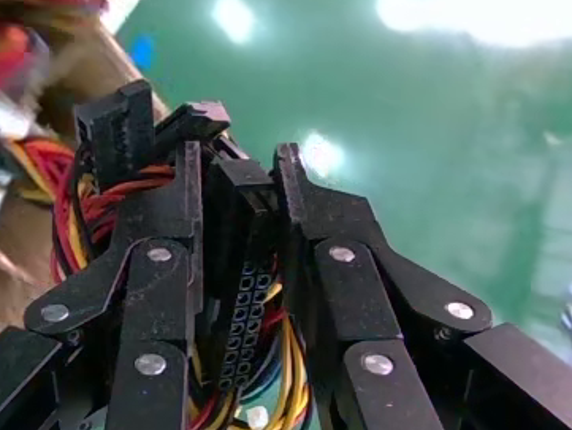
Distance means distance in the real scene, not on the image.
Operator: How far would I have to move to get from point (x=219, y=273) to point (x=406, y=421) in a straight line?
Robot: Roughly 6.9 cm.
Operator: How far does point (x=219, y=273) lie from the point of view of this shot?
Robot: 14.4 cm, roughly.
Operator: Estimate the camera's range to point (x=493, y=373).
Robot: Looks like 9.3 cm.
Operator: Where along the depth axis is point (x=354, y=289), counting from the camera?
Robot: Estimated at 10.5 cm.
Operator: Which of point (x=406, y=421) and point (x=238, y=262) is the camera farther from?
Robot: Point (x=238, y=262), it's more distant.
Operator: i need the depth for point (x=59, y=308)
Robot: That's 9.9 cm.
